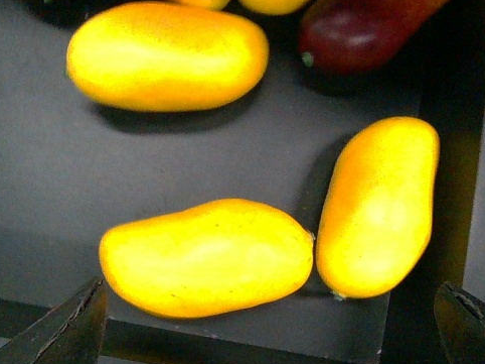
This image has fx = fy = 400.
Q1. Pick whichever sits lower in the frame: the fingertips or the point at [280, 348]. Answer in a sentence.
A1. In the frame, the point at [280, 348] appears lower than the fingertips.

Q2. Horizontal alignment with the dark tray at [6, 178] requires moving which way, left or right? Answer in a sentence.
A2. Compared with the jaws, the dark tray at [6, 178] is off to the left.

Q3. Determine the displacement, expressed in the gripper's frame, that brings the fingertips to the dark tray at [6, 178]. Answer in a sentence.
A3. Using the gripper's own axes, the move from the fingertips to the dark tray at [6, 178] is 15.0 cm left, 3.9 cm down and 14.3 cm forward.

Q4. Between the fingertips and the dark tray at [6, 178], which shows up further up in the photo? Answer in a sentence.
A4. The dark tray at [6, 178] is further up in the photo.

